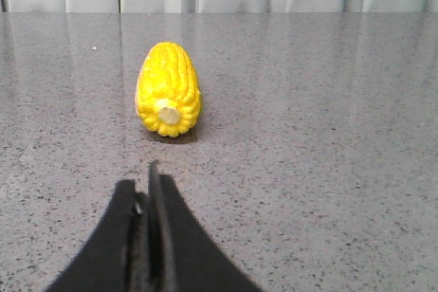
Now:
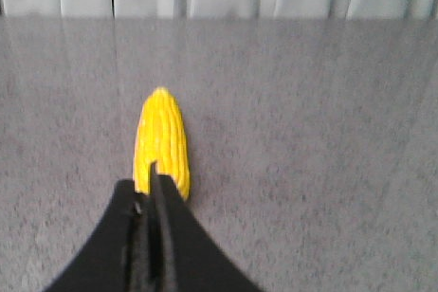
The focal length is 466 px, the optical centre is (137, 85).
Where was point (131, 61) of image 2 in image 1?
[136, 38]
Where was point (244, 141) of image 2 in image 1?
[260, 90]
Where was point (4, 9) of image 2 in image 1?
[8, 6]
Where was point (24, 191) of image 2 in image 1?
[11, 123]
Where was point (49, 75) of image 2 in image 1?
[49, 47]
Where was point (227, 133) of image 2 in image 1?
[241, 84]
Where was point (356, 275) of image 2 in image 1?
[407, 188]
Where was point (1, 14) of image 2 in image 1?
[5, 11]
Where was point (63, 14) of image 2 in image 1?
[68, 11]
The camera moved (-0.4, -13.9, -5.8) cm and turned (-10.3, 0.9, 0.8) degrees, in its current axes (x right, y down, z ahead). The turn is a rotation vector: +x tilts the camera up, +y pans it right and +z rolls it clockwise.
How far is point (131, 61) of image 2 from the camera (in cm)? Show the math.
Match in image 1: (136, 38)
Lens distortion: small
Corrected for the turn = (136, 38) rotated by (10.3, -0.9, -0.8) degrees = (127, -49)
Disparity in y = -49 − 61 = -110 px
Pixels from centre = -49 − 85 = -134 px
Depth = (focal length × move down − pixels from centre × move ahead) ÷ disparity = (466 × (-13.9) − (-134) × (-5.8)) ÷ (-110) = (-6477.4 − 777.2) ÷ (-110) = -7254.6 ÷ (-110) = 66.0 cm
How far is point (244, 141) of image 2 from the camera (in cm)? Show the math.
Match in image 1: (260, 90)
Lens distortion: small
Corrected for the turn = (260, 90) rotated by (10.3, -0.9, -0.8) degrees = (253, 4)
Disparity in y = 4 − 141 = -137 px
Pixels from centre = 4 − 85 = -81 px
Depth = (focal length × move down − pixels from centre × move ahead) ÷ disparity = (466 × (-13.9) − (-81) × (-5.8)) ÷ (-137) = (-6477.4 − 469.8) ÷ (-137) = -6947.2 ÷ (-137) = 50.7 cm
